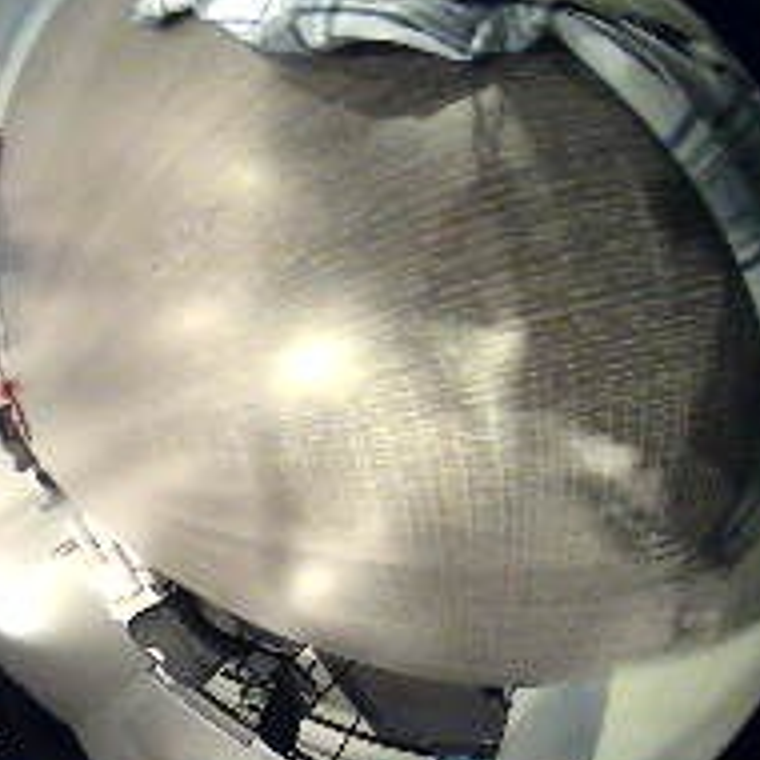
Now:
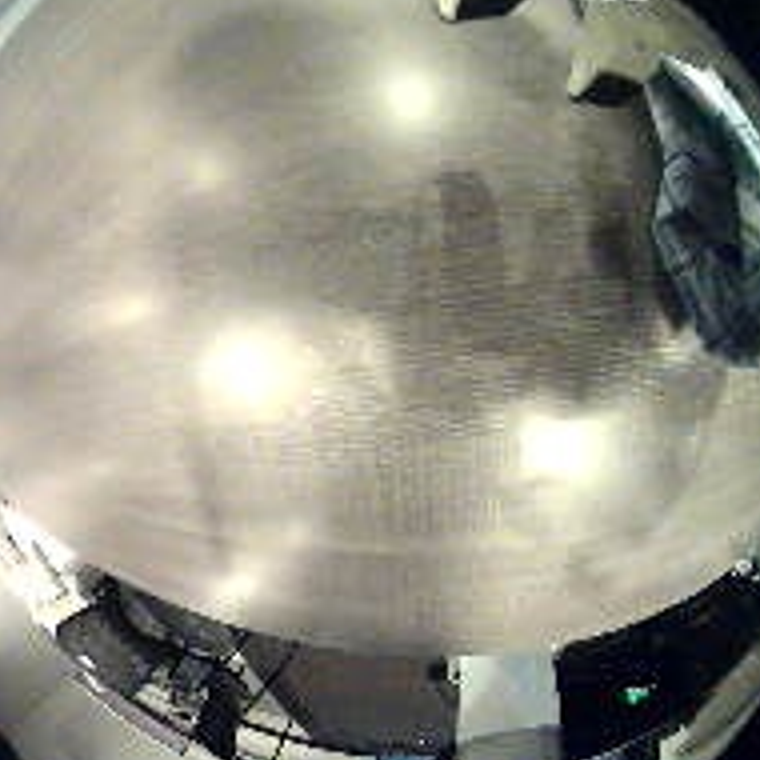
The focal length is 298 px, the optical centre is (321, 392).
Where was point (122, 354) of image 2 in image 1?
[168, 362]
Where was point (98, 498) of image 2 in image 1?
[165, 505]
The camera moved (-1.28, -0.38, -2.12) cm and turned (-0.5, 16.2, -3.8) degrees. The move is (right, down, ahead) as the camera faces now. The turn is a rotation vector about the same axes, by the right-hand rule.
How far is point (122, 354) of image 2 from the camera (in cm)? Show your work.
Match in image 1: (168, 362)
Lens distortion: too large to triangulate
Estimated depth ≈ 14.6 cm
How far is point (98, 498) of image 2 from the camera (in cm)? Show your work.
Match in image 1: (165, 505)
Lens distortion: too large to triangulate
Estimated depth ≈ 20.2 cm
